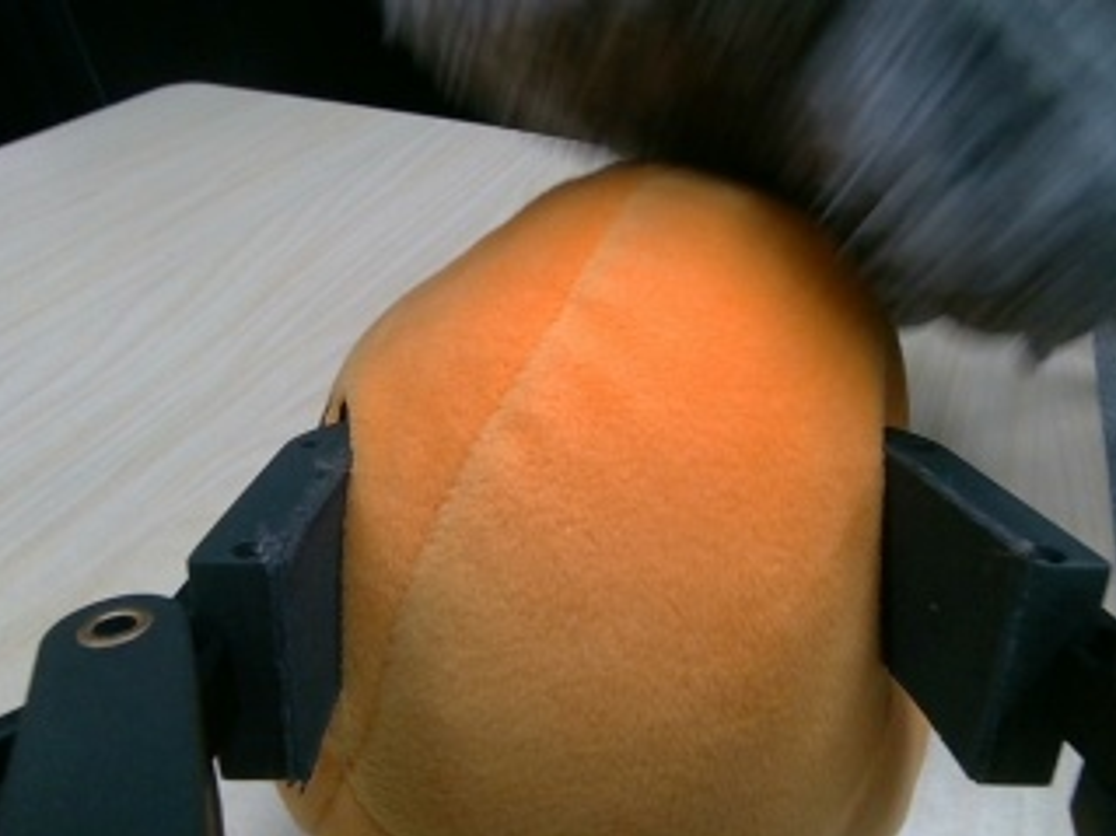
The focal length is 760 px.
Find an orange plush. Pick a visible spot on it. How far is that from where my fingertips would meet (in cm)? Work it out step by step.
Where the fingertips would meet: at (603, 470), depth ~ 11.4 cm
Orange plush: at (617, 397), depth ~ 7.8 cm
Ahead = object depth - fingertip depth = 7.8 - 11.4 = -3.6 cm
Right of the fingertips ~ -0.2 cm
Down from the fingertips ~ -1.0 cm
Distance = sqrt(ahead**2 + right**2 + down**2) = sqrt((-3.6)**2 + (-0.2)**2 + (-1.0)**2) = 3.7 cm
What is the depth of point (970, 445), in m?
0.249
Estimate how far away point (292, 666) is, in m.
0.070
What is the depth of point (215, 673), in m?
0.066
